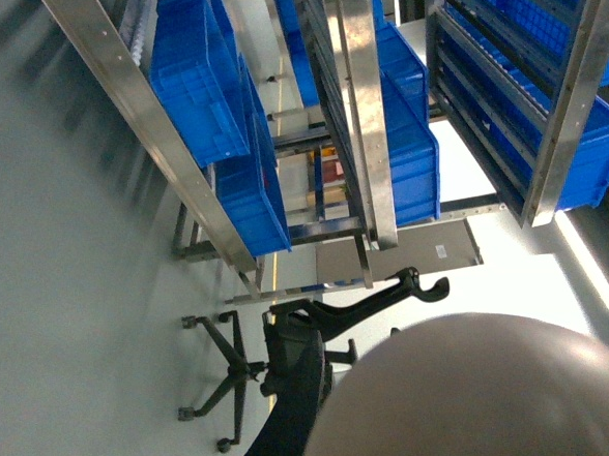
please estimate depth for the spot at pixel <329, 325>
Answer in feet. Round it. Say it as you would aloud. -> Six feet.
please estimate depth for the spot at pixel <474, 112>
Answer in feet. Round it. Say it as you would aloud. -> Six feet.
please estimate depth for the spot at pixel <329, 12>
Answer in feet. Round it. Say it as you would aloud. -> Three feet.
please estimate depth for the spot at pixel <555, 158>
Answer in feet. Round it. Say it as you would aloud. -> Four feet.
